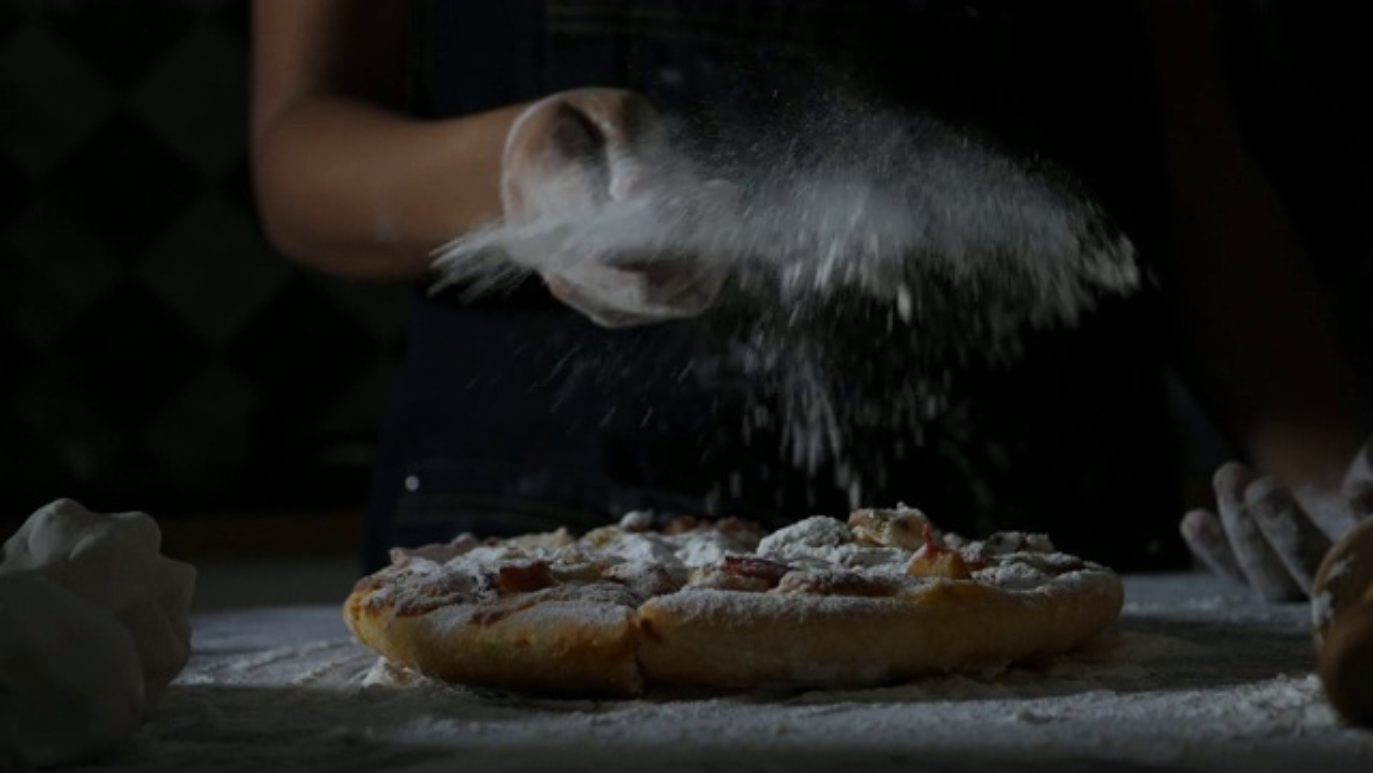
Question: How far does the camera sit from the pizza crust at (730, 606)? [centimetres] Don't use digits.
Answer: one hundred seven centimetres

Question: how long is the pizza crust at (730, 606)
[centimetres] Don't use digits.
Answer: twenty-eight centimetres

